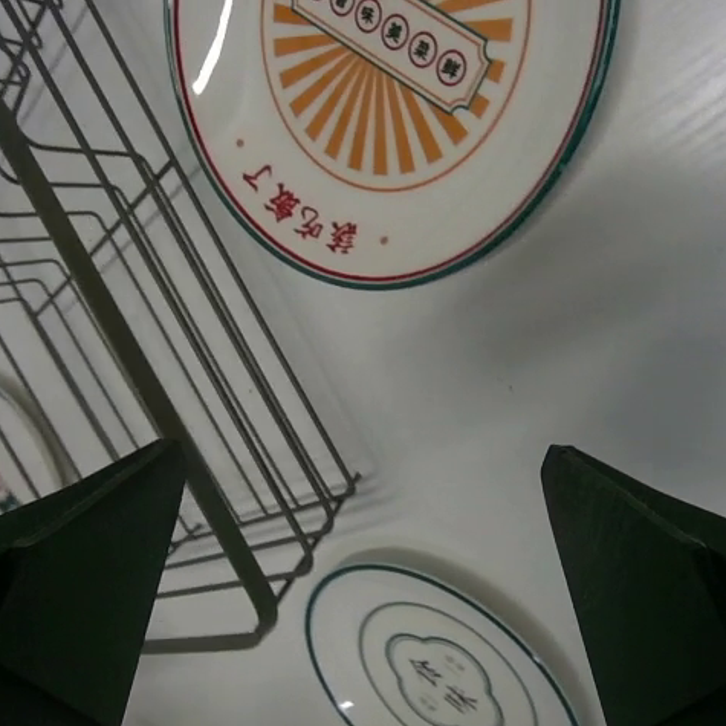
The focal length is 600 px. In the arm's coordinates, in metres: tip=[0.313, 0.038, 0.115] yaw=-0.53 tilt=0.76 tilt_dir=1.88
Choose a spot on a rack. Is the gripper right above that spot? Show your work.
Rack: pixel (112, 321)
Spot straight below the gripper: (540, 327)
Offset right in the image ≈ -0.124 m
Offset up in the image ≈ 0.010 m
Image right, in the arm's axes = (cos(yaw), sin(yaw)) = (cos(-0.53), sin(-0.53)) = (0.863, -0.506)
Image up, in the arm's axes = (-sin(yaw), cos(yaw)) = (0.506, 0.863)
Move = offset right × image right + offset up × image up = -0.124 × (0.863, -0.506) + 0.010 × (0.506, 0.863) = (-0.102, 0.071) m
Goal = tip + move = (0.313, 0.038) + (-0.102, 0.071) = (0.211, 0.109) m
Length of the move = √((-0.102)² + 0.071²) = 0.124 m
Lined up (within 0.02 m)? 0.124 ≥ 0.02, so no
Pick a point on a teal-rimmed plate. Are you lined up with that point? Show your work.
Teal-rimmed plate: pixel (408, 654)
Spot straight below the gripper: (540, 327)
Offset right in the image ≈ -0.063 m
Offset up in the image ≈ -0.223 m
Image right, in the arm's axes = (cos(yaw), sin(yaw)) = (cos(-0.53), sin(-0.53)) = (0.863, -0.506)
Image up, in the arm's axes = (-sin(yaw), cos(yaw)) = (0.506, 0.863)
Move = offset right × image right + offset up × image up = -0.063 × (0.863, -0.506) + (-0.223) × (0.506, 0.863) = (-0.167, -0.161) m
Goal = tip + move = (0.313, 0.038) + (-0.167, -0.161) = (0.146, -0.123) m
Length of the move = √((-0.167)² + (-0.161)²) = 0.232 m
Lined up (within 0.02 m)? 0.232 ≥ 0.02, so no
